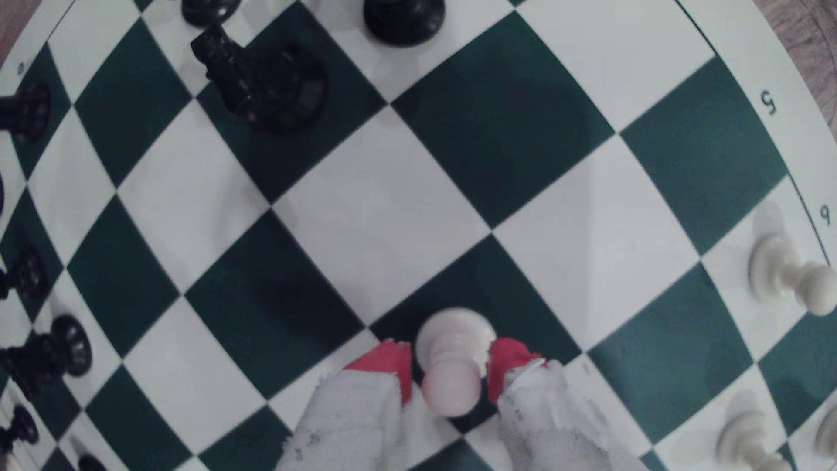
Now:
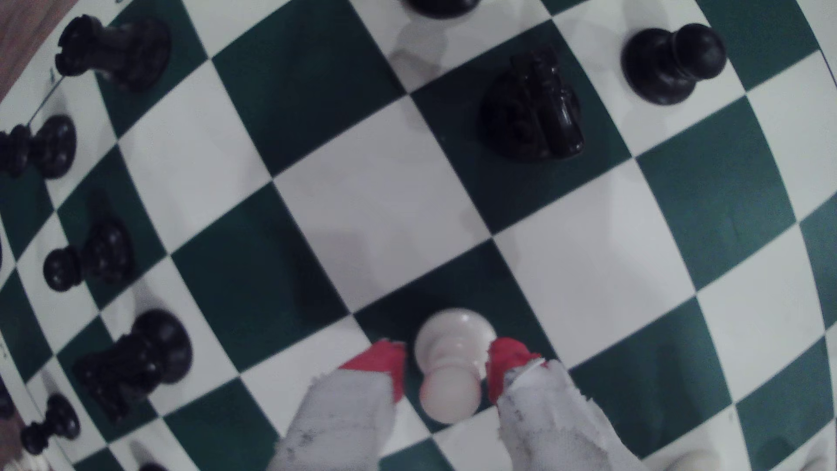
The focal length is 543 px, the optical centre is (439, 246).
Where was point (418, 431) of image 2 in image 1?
[255, 400]
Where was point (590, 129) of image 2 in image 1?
[344, 90]
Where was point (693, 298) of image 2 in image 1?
[493, 238]
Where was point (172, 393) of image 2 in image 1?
[85, 386]
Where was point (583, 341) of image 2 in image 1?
[377, 297]
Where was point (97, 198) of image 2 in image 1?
[20, 232]
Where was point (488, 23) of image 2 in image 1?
[251, 22]
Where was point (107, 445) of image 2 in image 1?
[57, 444]
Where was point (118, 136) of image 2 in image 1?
[27, 180]
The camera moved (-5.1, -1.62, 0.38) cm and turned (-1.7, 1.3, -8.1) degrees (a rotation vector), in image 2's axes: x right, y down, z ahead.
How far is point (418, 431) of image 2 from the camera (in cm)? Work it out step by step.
Match in image 1: (255, 400)
Lens distortion: too large to triangulate
Depth by eye ≈ 12.5 cm
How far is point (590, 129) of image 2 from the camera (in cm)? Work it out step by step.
Match in image 1: (344, 90)
Lens distortion: too large to triangulate
Depth by eye ≈ 11.1 cm
